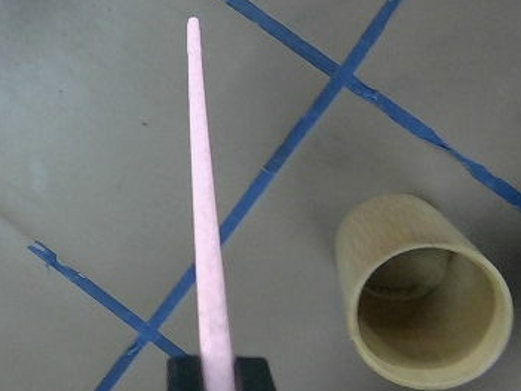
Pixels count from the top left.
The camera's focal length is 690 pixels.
1. Before the grasp: does the tan wooden cup seen at (428, 307) fit within a 200 millimetres grip aperture?
Yes.
2. Estimate the distance between the camera and the pale pink chopstick seen at (201, 162). Measure in mm. Use a full sentence.
The estimated depth of the pale pink chopstick seen at (201, 162) from the camera is 242 millimetres.
